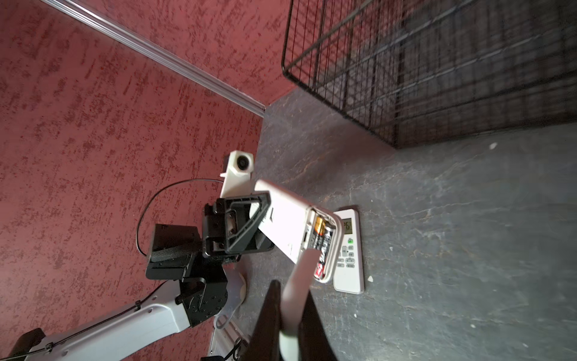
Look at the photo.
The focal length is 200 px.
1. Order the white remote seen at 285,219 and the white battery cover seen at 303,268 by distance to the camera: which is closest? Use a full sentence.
Measured from the camera, the closer of the white remote seen at 285,219 and the white battery cover seen at 303,268 is the white battery cover.
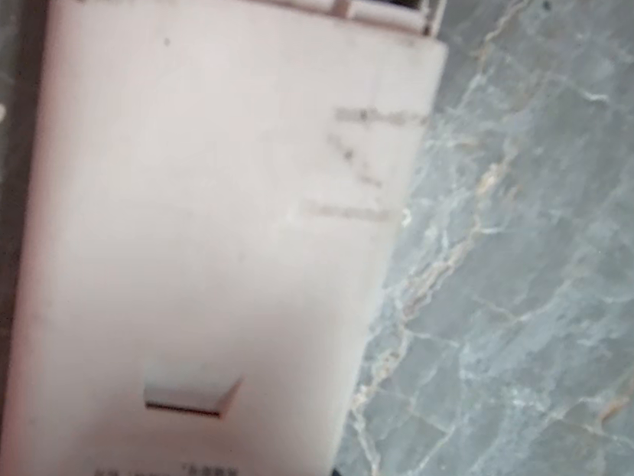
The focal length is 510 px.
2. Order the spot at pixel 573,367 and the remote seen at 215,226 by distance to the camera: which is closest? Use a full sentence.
Measured from the camera, the closer of the spot at pixel 573,367 and the remote seen at 215,226 is the remote seen at 215,226.
